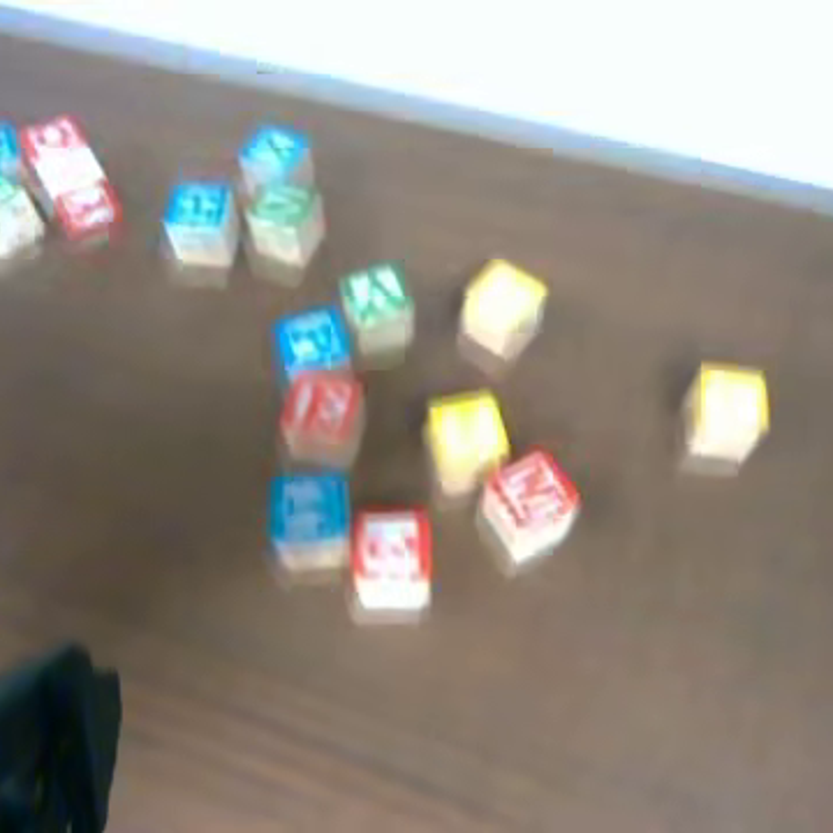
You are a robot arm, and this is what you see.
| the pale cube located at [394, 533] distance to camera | 12 inches |
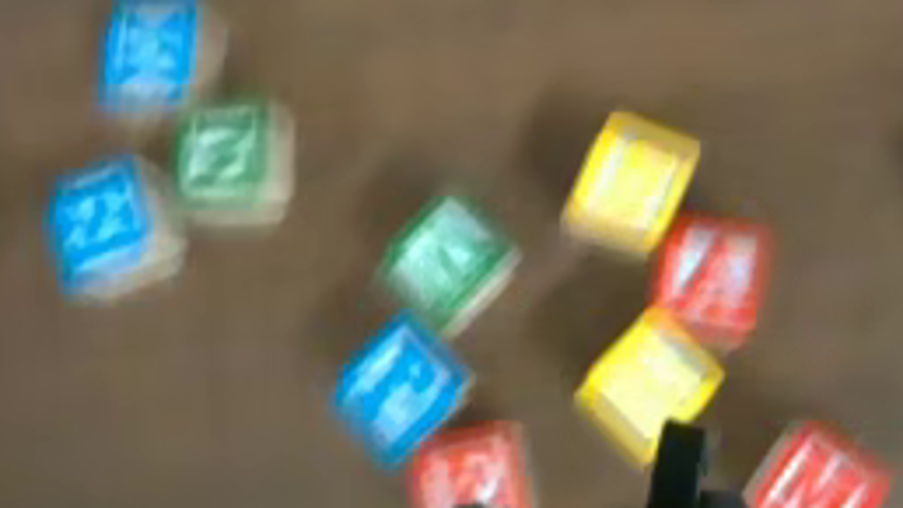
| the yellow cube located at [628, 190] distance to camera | 14 inches |
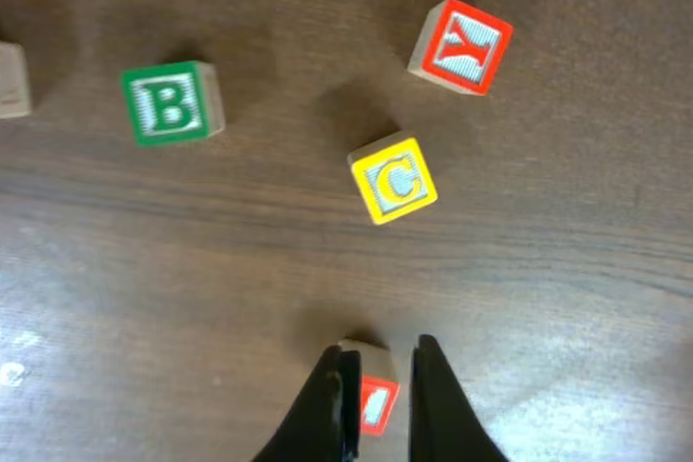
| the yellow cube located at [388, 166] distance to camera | 8 inches |
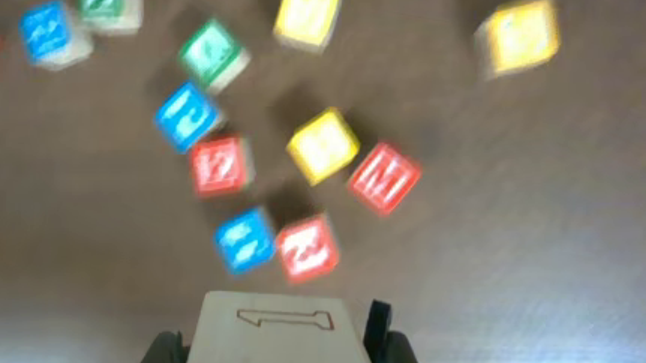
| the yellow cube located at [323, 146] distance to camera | 12 inches |
